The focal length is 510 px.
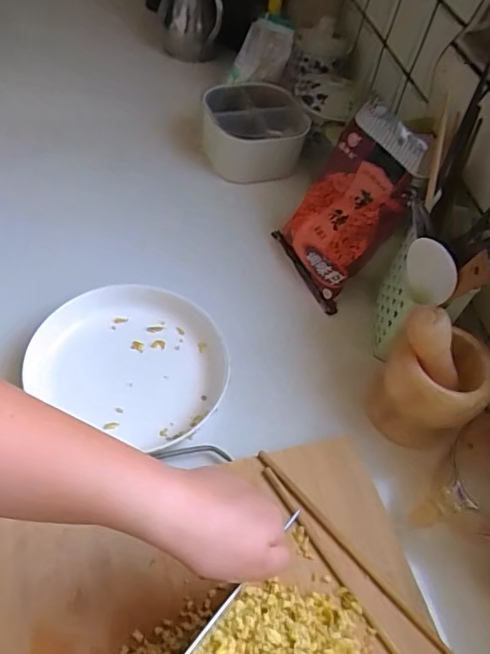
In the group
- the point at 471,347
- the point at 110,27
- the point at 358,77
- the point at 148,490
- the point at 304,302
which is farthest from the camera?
the point at 110,27

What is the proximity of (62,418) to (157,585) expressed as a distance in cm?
20.0

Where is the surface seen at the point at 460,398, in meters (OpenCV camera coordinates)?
(0.199, 0.066, 0.469)

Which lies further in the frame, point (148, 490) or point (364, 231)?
point (364, 231)

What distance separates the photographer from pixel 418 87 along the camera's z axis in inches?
26.42

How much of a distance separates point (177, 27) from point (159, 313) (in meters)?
0.594

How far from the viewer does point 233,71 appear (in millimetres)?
798

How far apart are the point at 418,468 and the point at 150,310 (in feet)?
1.113

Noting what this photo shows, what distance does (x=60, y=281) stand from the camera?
0.920 metres

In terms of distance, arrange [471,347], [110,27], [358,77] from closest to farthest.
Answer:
[471,347] → [358,77] → [110,27]

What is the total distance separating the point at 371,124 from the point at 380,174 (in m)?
0.056

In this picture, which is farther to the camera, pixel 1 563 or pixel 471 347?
pixel 471 347

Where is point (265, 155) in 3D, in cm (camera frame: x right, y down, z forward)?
(2.8, -24.0, 71.7)

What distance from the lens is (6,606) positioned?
404mm

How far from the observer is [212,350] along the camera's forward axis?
1.885 ft

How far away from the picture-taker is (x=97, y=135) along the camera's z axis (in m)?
0.827

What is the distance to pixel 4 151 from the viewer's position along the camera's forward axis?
83.1 centimetres

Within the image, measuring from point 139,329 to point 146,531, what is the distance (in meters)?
0.311

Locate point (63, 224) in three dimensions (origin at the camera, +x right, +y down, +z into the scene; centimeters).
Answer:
(-31.7, -17.9, 89.6)

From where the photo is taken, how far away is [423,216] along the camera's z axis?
0.532 m

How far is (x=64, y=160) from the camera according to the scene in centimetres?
84.4

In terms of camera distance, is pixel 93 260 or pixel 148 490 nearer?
pixel 148 490

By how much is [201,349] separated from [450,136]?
34.0 cm
